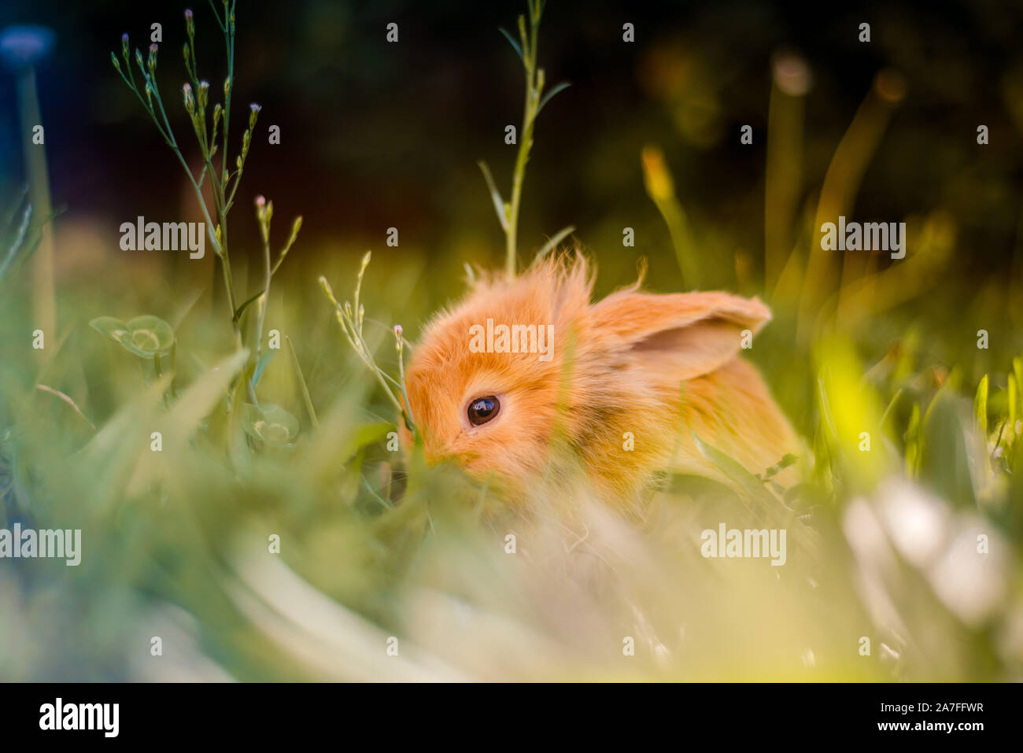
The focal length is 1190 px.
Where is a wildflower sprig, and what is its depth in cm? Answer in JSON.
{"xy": [364, 351], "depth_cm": 39.4}
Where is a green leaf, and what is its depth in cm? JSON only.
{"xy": [302, 382], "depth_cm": 40.3}
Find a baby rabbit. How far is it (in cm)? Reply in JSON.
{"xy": [593, 381], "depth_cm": 40.1}
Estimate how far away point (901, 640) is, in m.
0.307
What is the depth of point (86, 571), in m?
0.321
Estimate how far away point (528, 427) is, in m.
0.395
